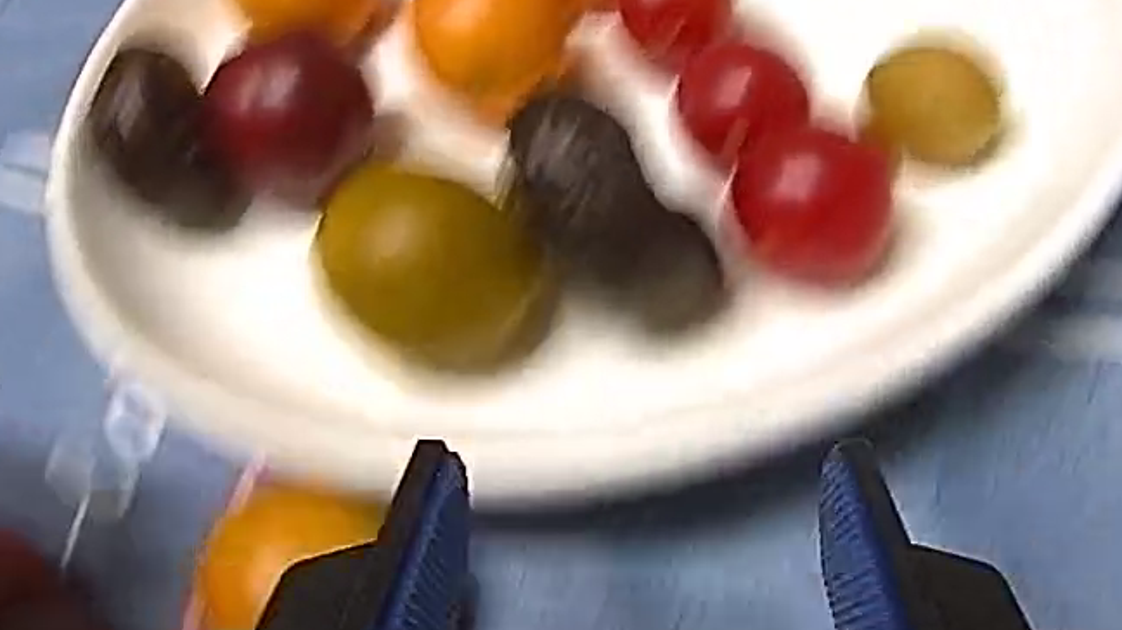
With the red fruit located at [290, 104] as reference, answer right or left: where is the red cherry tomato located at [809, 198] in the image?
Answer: right
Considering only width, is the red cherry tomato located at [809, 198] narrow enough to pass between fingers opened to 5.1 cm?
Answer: yes
